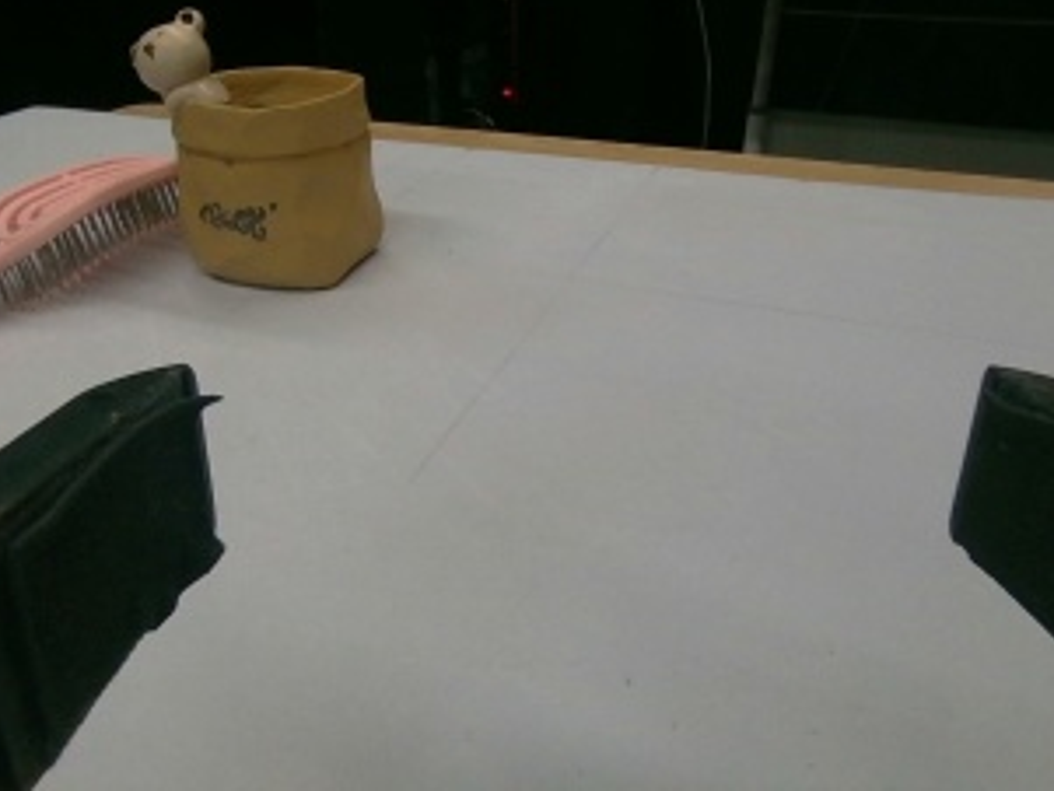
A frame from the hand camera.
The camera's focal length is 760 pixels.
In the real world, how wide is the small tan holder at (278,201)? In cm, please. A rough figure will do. 8 cm or so.
